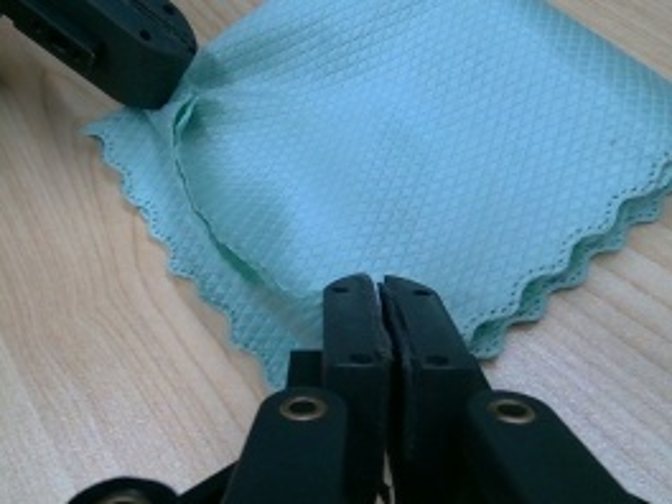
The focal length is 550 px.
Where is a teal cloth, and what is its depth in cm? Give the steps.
Location: (436, 143)
Edge pixels: (207, 300), (589, 32)
Apparent size = √((589 − 207)² + (300 − 32)²) = 467 px
True size ≈ 12.2 cm
Distance from the camera = focal length × true size / apparent size = 550 × 12.2 / 467 = 14.4 cm
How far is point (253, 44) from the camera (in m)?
0.161
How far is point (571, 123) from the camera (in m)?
0.139
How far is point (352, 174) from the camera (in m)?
0.137
